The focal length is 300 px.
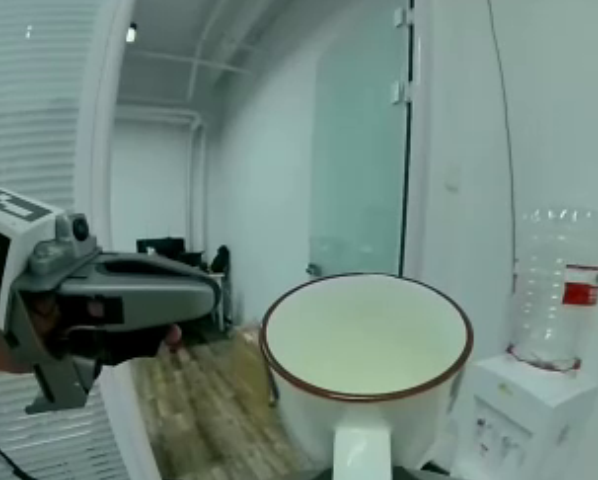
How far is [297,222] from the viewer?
221.7 centimetres

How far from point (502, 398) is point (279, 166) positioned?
2244 mm

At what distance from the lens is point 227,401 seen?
6.608 feet

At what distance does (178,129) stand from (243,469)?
12.893ft

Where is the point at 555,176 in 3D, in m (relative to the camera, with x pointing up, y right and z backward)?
(0.267, 0.828, -0.797)

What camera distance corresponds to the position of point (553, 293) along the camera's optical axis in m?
0.561

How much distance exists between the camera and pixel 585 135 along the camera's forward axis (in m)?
0.711

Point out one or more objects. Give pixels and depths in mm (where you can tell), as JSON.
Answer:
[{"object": "dispenser", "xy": [522, 409], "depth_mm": 538}, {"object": "enamel cup", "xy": [366, 342]}]

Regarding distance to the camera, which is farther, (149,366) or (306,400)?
(149,366)

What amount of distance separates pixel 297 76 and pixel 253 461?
264.5 centimetres

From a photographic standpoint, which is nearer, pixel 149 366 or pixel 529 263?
pixel 529 263

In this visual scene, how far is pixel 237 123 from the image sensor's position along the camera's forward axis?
3.423 metres

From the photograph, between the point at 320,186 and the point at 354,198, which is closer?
the point at 354,198

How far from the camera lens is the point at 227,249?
147.25 inches

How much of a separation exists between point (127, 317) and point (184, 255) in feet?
12.588

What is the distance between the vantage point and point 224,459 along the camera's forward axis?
1.393m

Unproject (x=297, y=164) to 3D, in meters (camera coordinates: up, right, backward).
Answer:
(0.544, -0.021, -2.248)

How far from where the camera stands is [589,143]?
27.56 inches
